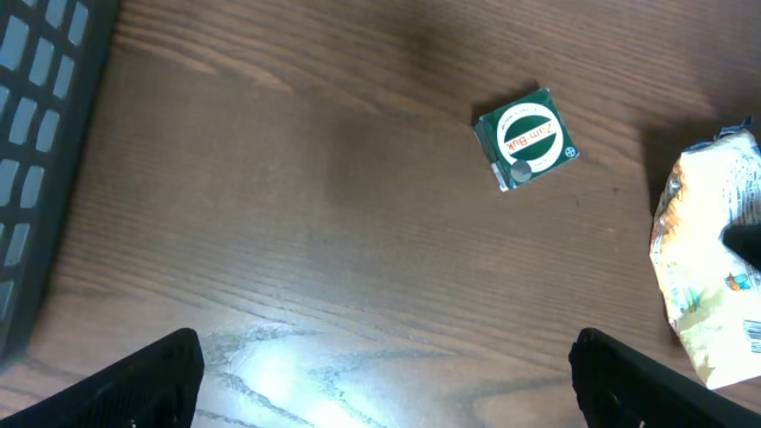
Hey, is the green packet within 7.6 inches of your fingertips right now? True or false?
false
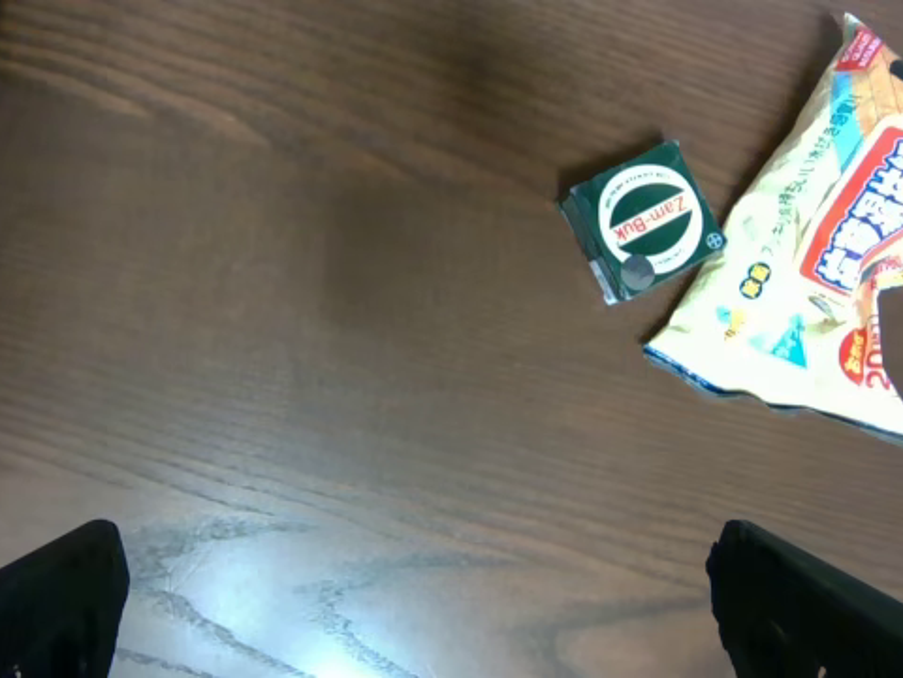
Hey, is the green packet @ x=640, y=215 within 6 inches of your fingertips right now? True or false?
false
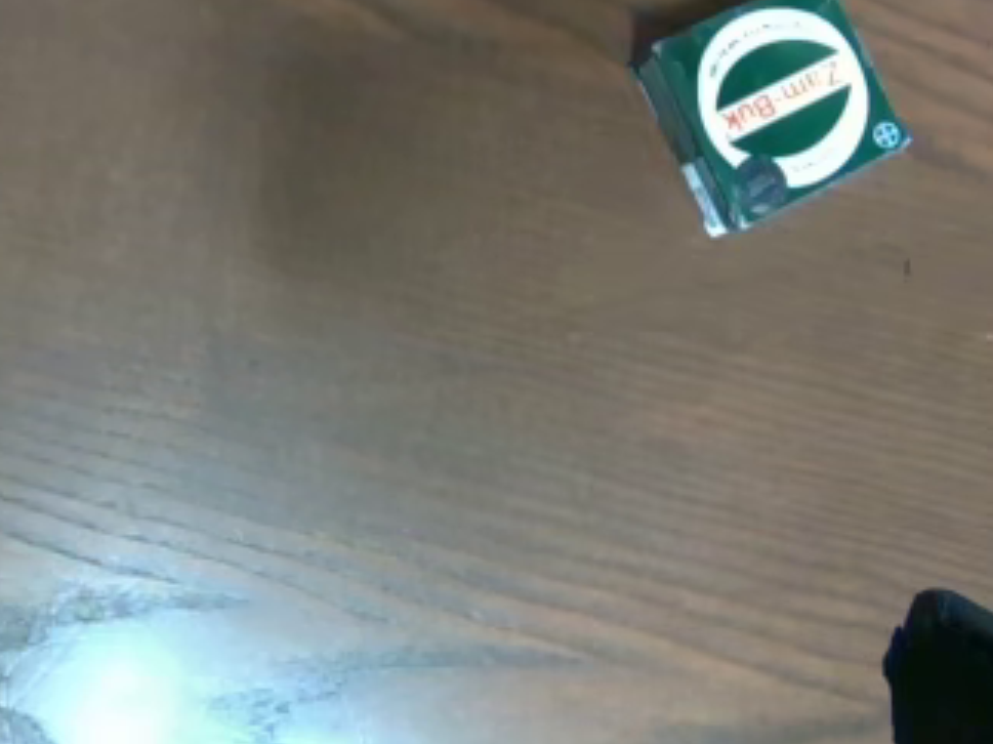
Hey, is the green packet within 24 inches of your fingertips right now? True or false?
true
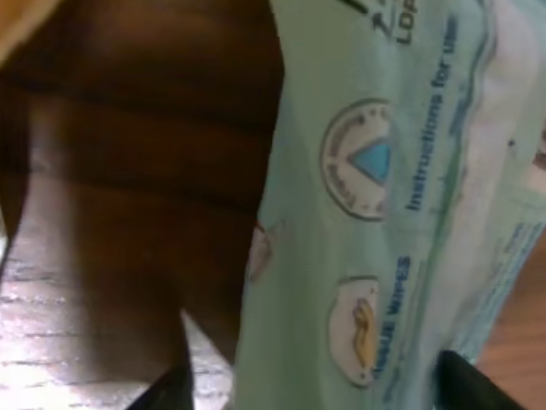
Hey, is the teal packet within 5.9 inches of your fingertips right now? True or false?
true
